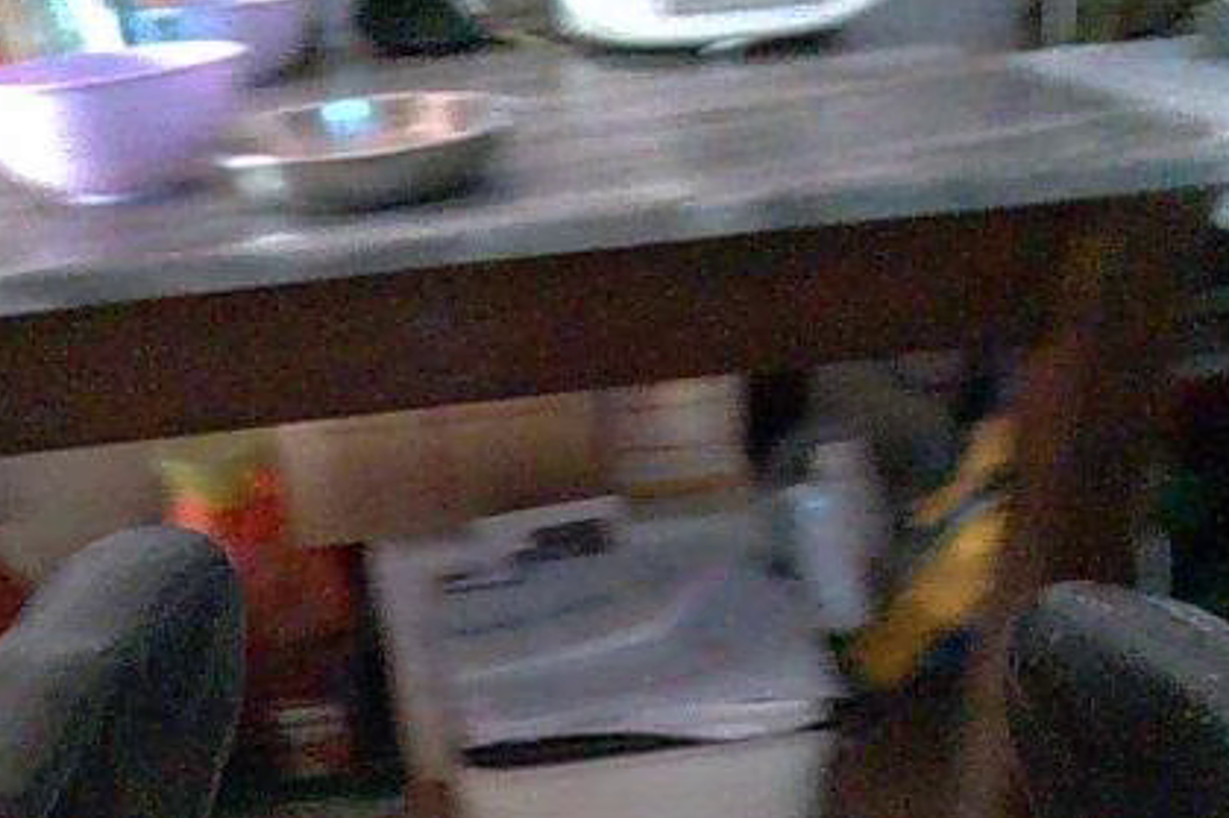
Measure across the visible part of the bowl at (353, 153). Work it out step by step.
Actual size ≈ 12.2 cm
Endpoints: (230, 163), (499, 142)
Apparent size = √((499 − 230)² + (163 − 142)²) = 270 px
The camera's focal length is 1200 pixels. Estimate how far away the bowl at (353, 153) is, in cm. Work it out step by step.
Distance = focal length × actual size / apparent size = 1200 × 12.2 / 270 = 54.2 cm
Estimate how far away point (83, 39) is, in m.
0.796
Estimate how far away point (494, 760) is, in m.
0.957
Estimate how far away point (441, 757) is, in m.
1.226
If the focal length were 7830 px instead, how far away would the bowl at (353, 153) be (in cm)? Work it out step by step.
Distance = focal length × actual size / apparent size = 7830 × 12.2 / 270 = 353.8 cm
